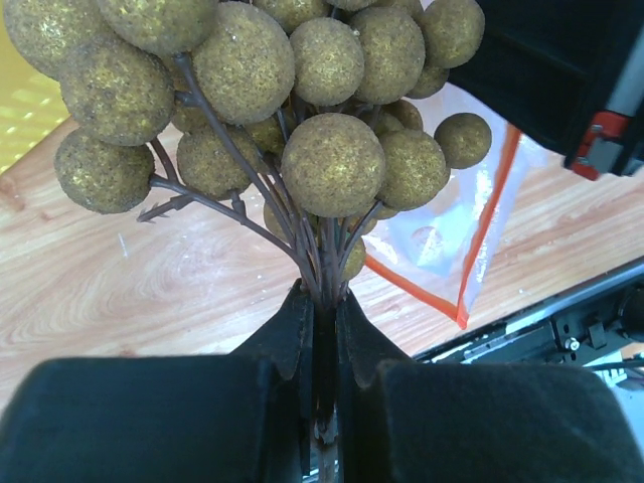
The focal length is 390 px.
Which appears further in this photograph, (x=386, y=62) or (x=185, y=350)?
(x=185, y=350)

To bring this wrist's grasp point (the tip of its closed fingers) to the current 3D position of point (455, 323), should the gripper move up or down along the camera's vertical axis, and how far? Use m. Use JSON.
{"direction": "down", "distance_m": 0.064}

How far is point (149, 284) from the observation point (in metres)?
0.355

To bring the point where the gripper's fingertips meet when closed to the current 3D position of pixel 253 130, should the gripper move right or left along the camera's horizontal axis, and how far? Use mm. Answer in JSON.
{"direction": "left", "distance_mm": 22}

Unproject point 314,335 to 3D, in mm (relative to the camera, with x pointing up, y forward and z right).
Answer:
(-22, 94, -3)

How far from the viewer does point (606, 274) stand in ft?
1.419

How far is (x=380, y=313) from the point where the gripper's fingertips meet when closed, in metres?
0.257

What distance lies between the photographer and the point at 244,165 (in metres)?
0.105

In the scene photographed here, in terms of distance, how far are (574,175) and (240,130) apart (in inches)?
16.19

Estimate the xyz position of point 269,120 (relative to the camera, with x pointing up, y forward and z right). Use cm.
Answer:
(3.7, 11.7, -1.8)

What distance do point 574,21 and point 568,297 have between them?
0.390 m

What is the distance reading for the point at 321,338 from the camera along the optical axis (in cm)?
9.3

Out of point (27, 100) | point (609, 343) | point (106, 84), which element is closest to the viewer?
point (106, 84)

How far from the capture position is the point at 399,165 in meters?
0.118

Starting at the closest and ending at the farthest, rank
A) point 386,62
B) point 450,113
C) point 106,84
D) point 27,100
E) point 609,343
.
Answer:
1. point 106,84
2. point 386,62
3. point 27,100
4. point 450,113
5. point 609,343

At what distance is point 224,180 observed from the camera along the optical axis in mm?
111

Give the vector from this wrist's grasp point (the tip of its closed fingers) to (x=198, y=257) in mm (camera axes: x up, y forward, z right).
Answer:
(8, 209, -117)

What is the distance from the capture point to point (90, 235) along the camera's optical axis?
341 mm

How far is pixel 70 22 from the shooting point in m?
0.085

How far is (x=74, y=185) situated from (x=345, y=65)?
7.2cm

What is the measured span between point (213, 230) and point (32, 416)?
0.337 meters

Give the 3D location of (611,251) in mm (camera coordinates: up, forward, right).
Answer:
(-7, 429, 313)

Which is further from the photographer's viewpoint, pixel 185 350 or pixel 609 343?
pixel 609 343

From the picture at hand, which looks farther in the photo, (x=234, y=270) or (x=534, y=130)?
(x=234, y=270)

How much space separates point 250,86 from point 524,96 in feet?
0.319

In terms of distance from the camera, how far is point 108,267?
34.7 centimetres

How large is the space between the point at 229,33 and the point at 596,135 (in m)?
0.097
